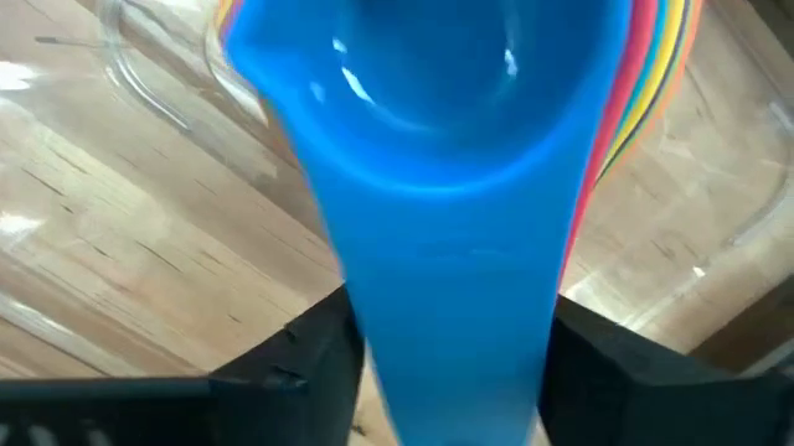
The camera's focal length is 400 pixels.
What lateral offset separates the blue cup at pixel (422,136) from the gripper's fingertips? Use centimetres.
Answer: left 0.7 cm
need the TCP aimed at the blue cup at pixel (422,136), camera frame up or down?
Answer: up
